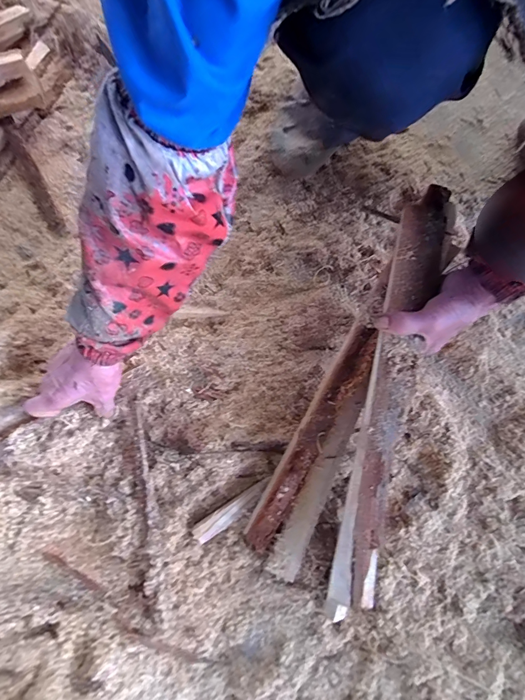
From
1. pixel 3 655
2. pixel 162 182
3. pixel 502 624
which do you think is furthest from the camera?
pixel 502 624

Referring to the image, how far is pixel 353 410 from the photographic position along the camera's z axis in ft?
1.477

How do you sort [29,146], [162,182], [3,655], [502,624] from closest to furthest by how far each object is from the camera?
1. [162,182]
2. [3,655]
3. [502,624]
4. [29,146]

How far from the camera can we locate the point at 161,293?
0.367m

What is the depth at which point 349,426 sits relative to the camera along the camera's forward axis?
0.451m

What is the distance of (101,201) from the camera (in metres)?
0.289

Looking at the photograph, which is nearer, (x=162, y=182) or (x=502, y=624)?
(x=162, y=182)

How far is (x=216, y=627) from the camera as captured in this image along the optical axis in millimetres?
441

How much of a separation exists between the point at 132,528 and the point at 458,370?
1.535 feet

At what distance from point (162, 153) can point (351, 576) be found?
448mm

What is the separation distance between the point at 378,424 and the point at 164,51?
0.372 meters

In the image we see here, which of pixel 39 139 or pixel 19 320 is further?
pixel 39 139

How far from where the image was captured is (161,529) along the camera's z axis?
0.441m

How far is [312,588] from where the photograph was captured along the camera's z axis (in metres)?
0.440

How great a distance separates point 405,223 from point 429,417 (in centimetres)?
24.7

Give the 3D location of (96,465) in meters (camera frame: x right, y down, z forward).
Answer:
(-0.212, 0.148, 0.475)

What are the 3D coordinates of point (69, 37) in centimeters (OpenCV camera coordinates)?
(-30.6, -49.6, 58.7)

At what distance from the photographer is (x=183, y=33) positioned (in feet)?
0.659

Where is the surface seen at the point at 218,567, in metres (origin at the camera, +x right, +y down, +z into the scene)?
(-0.053, 0.263, 0.448)

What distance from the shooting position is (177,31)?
0.200m

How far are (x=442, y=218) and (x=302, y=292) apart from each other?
0.646 feet

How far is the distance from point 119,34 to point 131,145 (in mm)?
61

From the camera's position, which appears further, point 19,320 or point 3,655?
point 19,320
